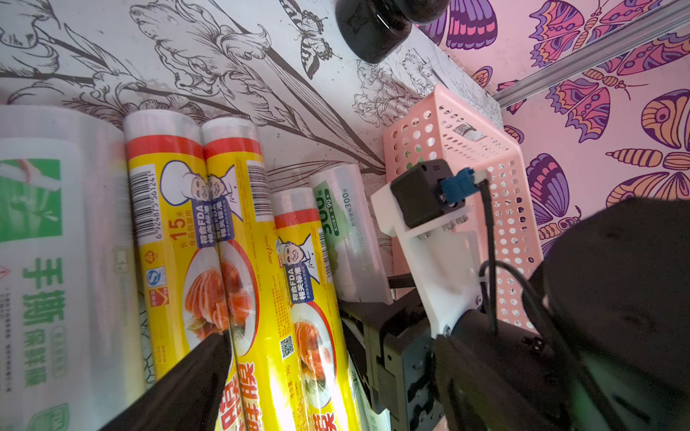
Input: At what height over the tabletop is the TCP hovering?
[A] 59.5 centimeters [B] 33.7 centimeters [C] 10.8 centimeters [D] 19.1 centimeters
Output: [C]
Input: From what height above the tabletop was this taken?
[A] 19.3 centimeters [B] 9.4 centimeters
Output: [A]
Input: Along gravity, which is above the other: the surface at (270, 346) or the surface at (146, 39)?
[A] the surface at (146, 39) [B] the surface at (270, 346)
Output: [B]
